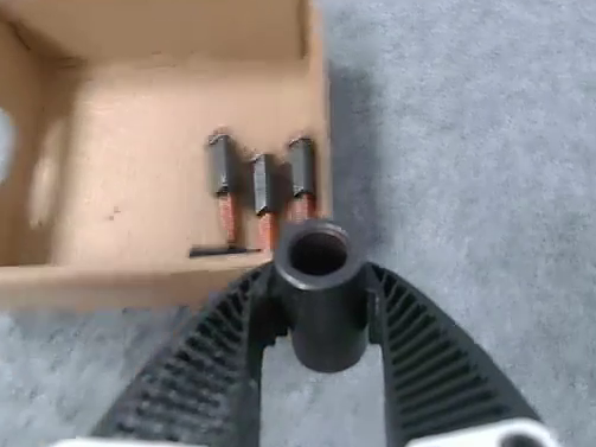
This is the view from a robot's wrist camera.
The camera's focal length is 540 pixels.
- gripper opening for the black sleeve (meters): 0.019
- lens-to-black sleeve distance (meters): 0.115
